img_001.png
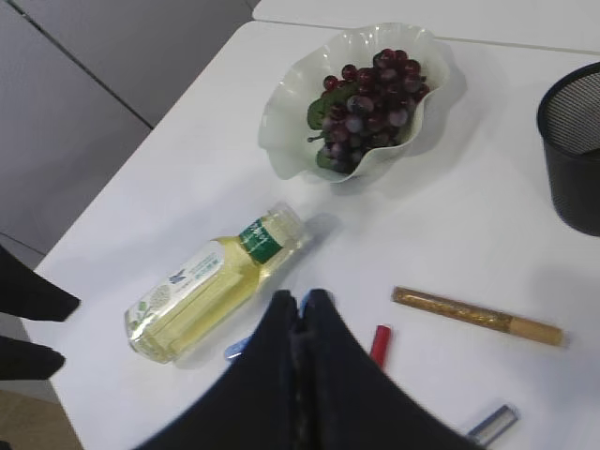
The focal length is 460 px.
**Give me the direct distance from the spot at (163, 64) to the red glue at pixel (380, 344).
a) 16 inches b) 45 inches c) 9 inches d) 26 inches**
b) 45 inches

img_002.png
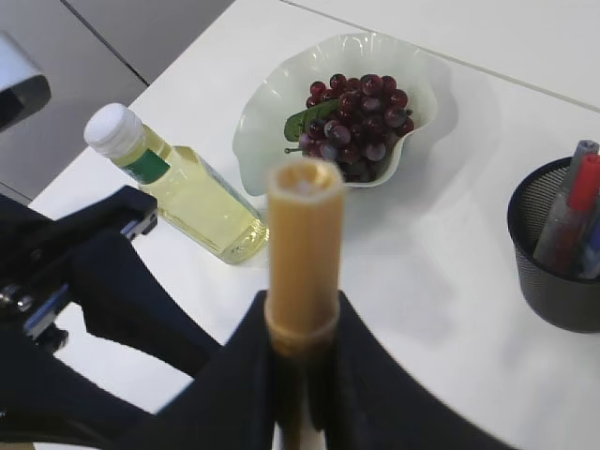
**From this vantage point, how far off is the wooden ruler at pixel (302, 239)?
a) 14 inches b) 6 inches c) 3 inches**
c) 3 inches

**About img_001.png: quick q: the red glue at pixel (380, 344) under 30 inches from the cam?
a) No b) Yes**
b) Yes

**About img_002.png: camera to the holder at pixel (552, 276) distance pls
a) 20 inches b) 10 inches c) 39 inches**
b) 10 inches

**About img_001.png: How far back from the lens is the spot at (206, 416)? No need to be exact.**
3 inches.

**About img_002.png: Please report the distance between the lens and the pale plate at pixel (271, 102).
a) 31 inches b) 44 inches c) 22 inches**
c) 22 inches

